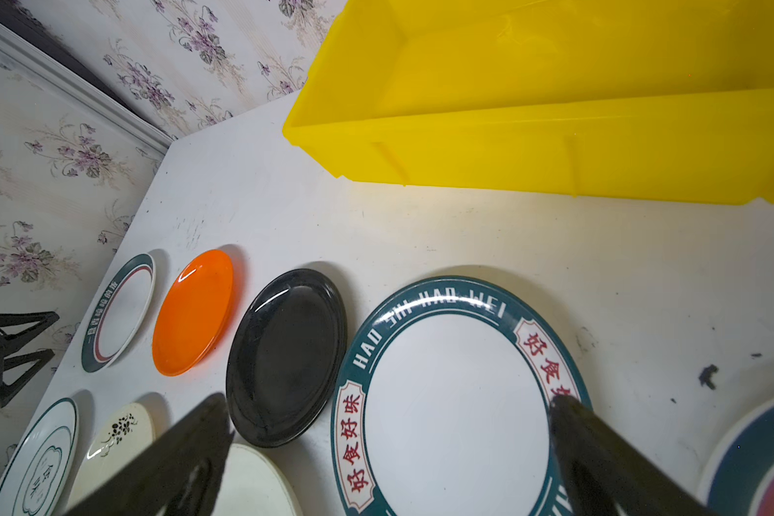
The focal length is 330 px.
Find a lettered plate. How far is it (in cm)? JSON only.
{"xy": [456, 367], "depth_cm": 23.8}
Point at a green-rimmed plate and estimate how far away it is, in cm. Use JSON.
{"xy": [123, 302], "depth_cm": 56.9}
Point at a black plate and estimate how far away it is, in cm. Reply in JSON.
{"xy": [290, 340], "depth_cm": 33.1}
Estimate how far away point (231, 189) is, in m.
0.543
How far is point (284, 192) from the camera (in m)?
0.460
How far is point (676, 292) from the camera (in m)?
0.198
